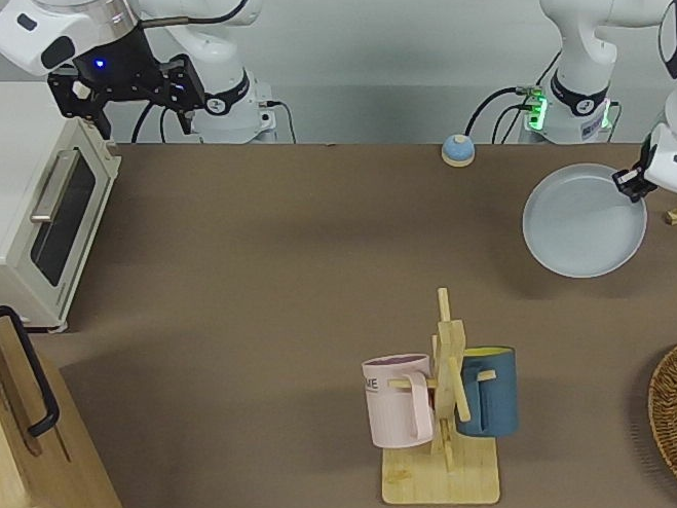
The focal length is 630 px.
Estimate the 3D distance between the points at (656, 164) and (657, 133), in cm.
4.2
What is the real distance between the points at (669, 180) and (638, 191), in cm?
16.8
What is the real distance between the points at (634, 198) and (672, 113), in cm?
23.2
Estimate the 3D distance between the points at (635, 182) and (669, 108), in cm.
19.1
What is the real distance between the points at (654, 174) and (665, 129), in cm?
5.7
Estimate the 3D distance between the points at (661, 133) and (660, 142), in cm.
1.1
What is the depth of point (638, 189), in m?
0.924
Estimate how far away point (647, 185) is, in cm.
89.1
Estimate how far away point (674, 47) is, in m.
0.718
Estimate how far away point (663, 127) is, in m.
0.765
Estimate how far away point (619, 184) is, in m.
0.881
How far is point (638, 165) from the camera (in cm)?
86.0
